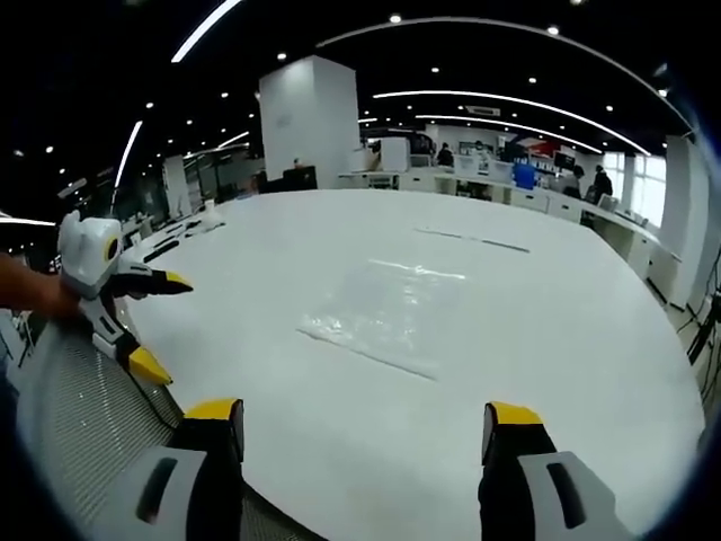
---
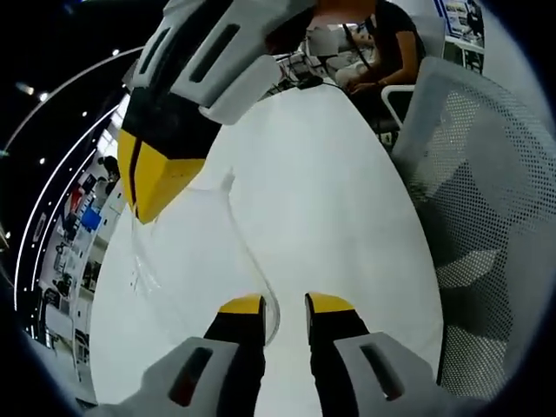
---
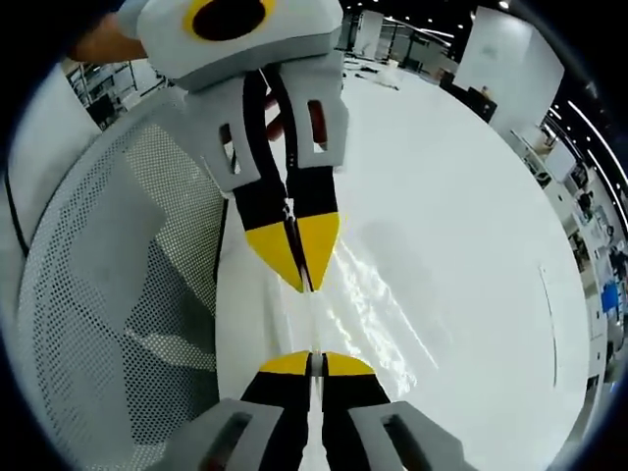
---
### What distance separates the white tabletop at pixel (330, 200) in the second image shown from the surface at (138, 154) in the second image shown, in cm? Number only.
22.4

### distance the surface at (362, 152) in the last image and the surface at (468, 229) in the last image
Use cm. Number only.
21.1

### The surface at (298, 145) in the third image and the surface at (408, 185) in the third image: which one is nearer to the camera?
surface at (298, 145) in the third image

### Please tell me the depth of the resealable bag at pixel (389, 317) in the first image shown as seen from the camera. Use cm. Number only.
29.1

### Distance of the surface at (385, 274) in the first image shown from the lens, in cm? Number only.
38.7

